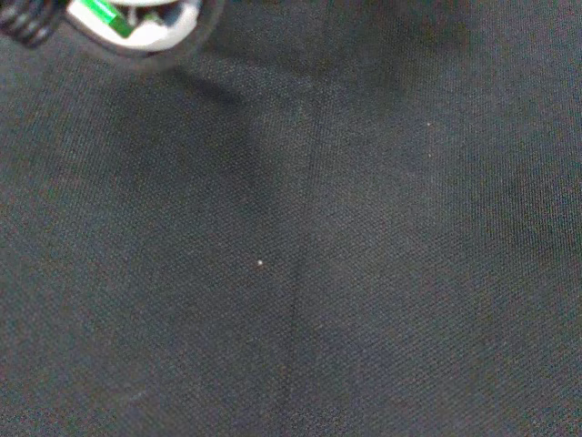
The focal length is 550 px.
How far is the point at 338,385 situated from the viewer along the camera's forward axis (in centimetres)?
11.1

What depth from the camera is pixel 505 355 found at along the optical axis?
11.9cm

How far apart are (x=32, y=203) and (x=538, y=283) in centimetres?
11.1

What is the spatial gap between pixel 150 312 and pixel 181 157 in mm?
36

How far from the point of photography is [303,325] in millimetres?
114

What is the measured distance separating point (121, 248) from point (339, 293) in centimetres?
4.6

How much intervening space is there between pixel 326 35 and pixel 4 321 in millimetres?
100

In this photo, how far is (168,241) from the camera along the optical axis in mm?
117

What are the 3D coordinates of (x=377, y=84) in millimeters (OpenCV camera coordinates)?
(21, -34, 142)

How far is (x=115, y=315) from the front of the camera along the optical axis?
0.358 feet

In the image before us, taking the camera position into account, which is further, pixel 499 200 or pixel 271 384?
pixel 499 200

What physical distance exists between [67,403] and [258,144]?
67 mm

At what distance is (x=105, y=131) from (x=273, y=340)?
2.34 inches

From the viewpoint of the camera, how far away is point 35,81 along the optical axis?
12.6cm

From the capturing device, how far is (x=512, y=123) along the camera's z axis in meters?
0.14

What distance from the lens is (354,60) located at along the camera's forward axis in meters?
0.14

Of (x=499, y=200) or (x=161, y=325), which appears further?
(x=499, y=200)

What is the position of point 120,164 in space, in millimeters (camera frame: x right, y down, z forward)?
(-38, -12, 122)

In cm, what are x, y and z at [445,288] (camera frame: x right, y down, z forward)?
(3.3, 1.5, 12.3)

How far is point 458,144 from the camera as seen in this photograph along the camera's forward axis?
0.454ft

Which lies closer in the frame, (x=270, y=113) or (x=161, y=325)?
(x=161, y=325)
